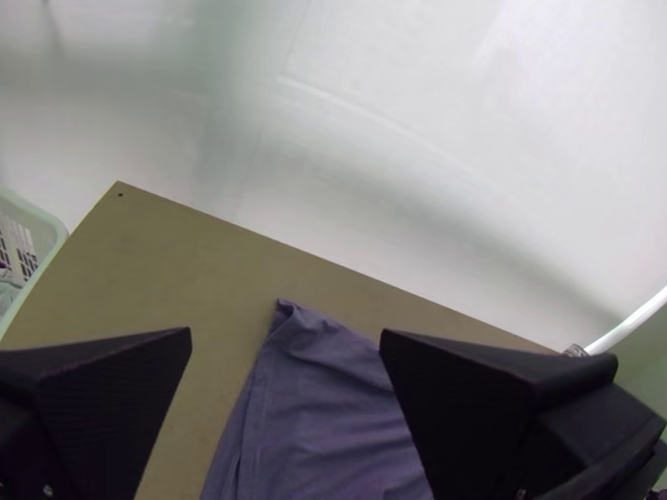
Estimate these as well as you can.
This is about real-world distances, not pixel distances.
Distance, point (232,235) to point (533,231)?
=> 19.9 inches.
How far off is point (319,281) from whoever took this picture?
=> 17.8 inches.
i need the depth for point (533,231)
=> 19.3 inches.
